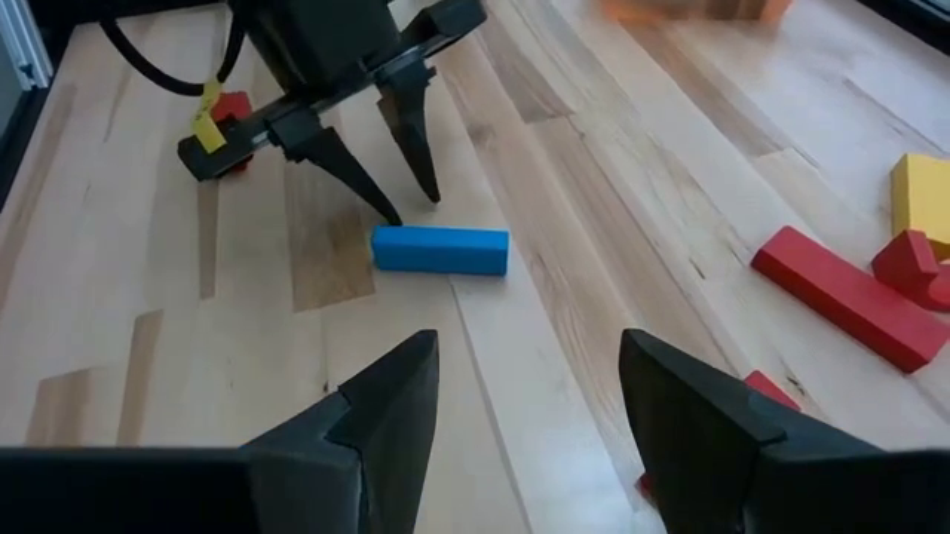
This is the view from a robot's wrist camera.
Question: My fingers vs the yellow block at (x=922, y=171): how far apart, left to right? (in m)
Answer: Roughly 0.262 m to the right.

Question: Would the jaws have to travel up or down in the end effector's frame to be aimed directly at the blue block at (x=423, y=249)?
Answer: The gripper should go down.

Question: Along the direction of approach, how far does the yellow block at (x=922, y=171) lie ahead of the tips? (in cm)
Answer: 20.5 cm along the approach axis.

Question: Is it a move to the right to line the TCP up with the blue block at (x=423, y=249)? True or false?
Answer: false

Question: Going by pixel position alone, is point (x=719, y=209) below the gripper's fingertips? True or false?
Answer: False.

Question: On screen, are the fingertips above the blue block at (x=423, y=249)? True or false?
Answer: False.

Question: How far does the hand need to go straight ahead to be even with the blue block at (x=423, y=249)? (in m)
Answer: Looks like 0.160 m.

